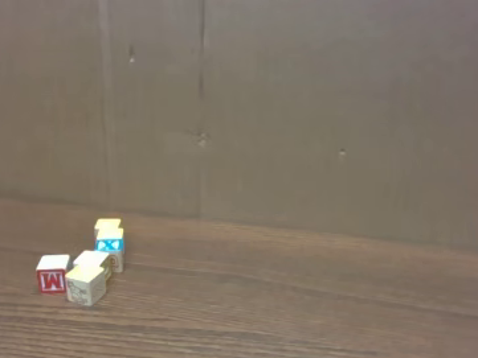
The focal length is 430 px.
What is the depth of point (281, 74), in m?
0.55
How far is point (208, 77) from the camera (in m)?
0.57
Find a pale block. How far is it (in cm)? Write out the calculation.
Position in the image: (85, 278)
Edge pixels: (86, 266), (86, 305)
Apparent size = 305 − 266 = 39 px
Actual size ≈ 4.1 cm
Distance from the camera = focal length × actual size ÷ apparent size = 430 × 4.1 ÷ 39 = 45.2 cm
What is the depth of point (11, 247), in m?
0.56
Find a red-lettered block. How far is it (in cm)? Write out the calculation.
Position in the image: (53, 266)
Edge pixels: (53, 255), (53, 292)
Apparent size = 292 − 255 = 37 px
Actual size ≈ 4.0 cm
Distance from the camera = focal length × actual size ÷ apparent size = 430 × 4.0 ÷ 37 = 46.5 cm
